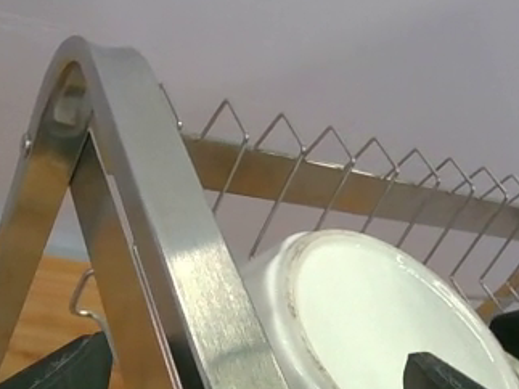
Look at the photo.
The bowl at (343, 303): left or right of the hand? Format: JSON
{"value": "right"}
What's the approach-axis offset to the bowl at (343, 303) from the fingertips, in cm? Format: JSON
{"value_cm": 5.5}
